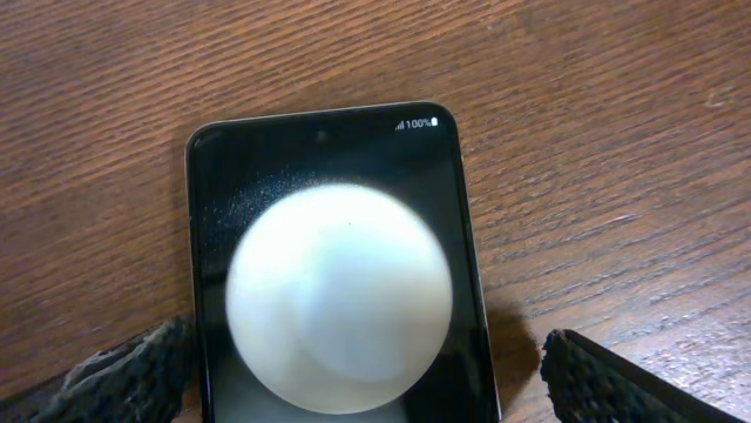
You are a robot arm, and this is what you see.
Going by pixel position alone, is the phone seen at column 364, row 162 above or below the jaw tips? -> above
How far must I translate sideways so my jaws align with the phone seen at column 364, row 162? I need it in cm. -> left 0.2
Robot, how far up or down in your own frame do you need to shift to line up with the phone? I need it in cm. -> up 3.9
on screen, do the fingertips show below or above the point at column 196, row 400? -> above
